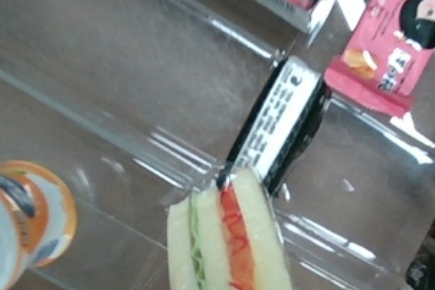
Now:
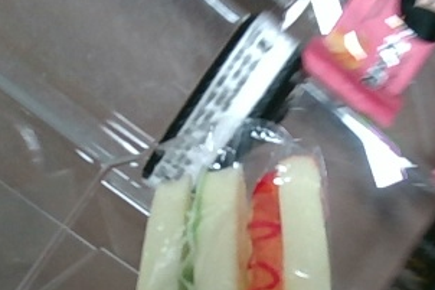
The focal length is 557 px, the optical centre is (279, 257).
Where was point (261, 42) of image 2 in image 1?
[292, 78]
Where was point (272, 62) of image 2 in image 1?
[303, 92]
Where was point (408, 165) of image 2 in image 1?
[427, 150]
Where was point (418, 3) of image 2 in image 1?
[418, 16]
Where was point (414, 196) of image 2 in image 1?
out of view
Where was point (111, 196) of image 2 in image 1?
hidden
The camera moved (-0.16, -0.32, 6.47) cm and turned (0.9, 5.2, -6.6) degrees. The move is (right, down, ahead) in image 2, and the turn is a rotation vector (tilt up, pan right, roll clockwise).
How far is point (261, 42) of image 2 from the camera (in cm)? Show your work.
Same point in image 1: (292, 78)
Lens distortion: small
Without the rotation = (292, 78) rotated by (-0.9, -5.2, 6.6) degrees = (261, 87)
Disparity in y = 87 - 42 = 45 px
Pixels from centre = 87 - 257 = -170 px
Depth = (focal length × move down - pixels from centre × move ahead) / disparity = (557 × (-0.32) - (-170) × 6.47) / 45 = (-178.24 - (-1099.9)) / 45 = 921.66 / 45 = 20.5 cm
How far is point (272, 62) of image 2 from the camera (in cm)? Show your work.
Same point in image 1: (303, 92)
Lens distortion: small
Without the rotation = (303, 92) rotated by (-0.9, -5.2, 6.6) degrees = (271, 103)
Disparity in y = 103 - 62 = 41 px
Pixels from centre = 103 - 257 = -154 px
Depth = (focal length × move down - pixels from centre × move ahead) / disparity = (557 × (-0.32) - (-154) × 6.47) / 41 = (-178.24 - (-996.38)) / 41 = 818.14 / 41 = 20.0 cm
